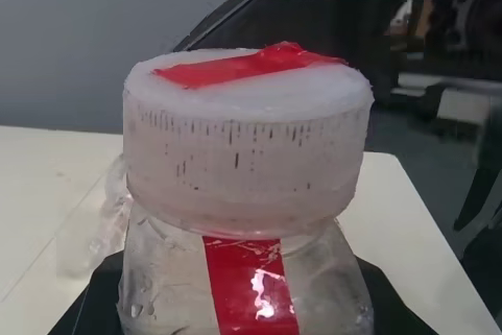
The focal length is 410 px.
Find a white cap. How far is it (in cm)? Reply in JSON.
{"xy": [254, 157], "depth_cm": 5.4}
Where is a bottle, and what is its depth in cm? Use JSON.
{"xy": [244, 307], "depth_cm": 5.9}
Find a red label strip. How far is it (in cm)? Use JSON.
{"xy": [258, 324], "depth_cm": 5.8}
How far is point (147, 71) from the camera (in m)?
0.064
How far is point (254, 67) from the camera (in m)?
0.064
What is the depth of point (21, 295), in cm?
33.8
